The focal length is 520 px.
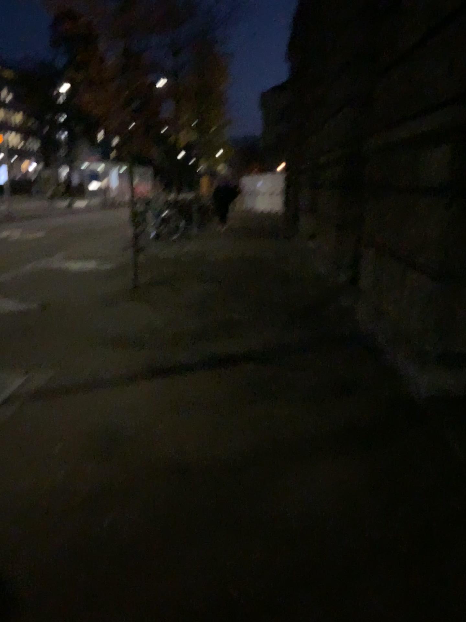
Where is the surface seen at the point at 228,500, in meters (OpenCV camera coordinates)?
(-0.02, 0.84, 2.23)

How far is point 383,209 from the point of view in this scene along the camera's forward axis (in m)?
4.53

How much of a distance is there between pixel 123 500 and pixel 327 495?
883mm

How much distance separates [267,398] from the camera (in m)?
3.32

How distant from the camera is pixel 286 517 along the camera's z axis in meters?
2.13

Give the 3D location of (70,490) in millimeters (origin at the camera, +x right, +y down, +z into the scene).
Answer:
(-710, 819, 2285)

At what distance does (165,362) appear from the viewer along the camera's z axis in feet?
13.0

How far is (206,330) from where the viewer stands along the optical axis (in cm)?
480

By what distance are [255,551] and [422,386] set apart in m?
1.94

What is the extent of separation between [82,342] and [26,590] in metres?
2.86

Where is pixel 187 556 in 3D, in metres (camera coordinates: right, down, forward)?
(-0.16, 0.91, 1.89)

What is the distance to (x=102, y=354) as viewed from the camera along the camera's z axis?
4.13m

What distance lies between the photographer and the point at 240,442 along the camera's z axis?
274 cm

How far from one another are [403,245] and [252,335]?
1.52m

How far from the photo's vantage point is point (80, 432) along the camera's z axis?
111 inches

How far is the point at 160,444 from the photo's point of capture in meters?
2.70

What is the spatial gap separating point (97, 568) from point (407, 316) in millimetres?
2695
